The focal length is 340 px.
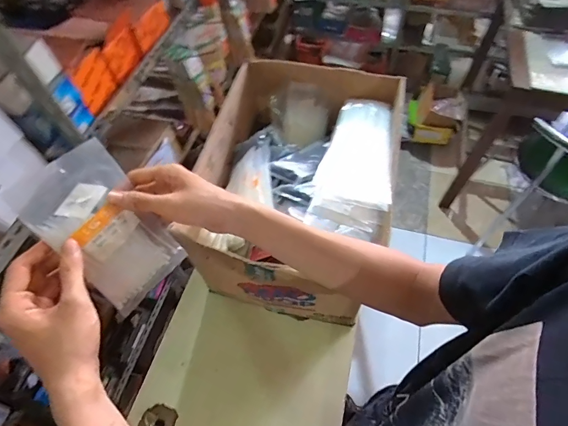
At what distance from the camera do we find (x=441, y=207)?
1758 mm

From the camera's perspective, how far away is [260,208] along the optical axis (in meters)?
0.384

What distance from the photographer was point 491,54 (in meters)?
1.831

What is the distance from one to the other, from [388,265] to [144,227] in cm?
28.0

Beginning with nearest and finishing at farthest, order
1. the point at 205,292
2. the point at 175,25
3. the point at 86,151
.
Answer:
the point at 86,151 < the point at 205,292 < the point at 175,25

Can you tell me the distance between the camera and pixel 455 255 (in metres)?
1.674

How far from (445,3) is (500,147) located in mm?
829

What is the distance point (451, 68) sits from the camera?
2056mm

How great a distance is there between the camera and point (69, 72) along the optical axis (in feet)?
1.903

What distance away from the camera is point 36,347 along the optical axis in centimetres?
28.9

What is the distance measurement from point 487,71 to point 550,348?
2.203 metres

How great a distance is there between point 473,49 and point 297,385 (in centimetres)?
218.9

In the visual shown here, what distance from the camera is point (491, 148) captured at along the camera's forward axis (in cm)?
163.3

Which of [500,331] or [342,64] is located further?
[342,64]

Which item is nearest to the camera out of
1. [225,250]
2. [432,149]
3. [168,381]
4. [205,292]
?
[225,250]

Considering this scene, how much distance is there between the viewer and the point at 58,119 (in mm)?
541

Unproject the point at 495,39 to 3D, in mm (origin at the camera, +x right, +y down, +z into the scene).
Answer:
(1098, -900, 1724)

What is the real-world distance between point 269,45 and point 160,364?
4.396ft

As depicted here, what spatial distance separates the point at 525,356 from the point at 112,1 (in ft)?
3.016

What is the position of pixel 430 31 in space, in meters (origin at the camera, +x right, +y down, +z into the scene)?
(0.866, -1.076, 1.969)

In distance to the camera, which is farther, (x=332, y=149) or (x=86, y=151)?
(x=332, y=149)

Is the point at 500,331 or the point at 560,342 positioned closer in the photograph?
the point at 560,342

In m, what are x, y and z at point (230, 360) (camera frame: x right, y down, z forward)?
(-0.103, 0.287, 0.688)
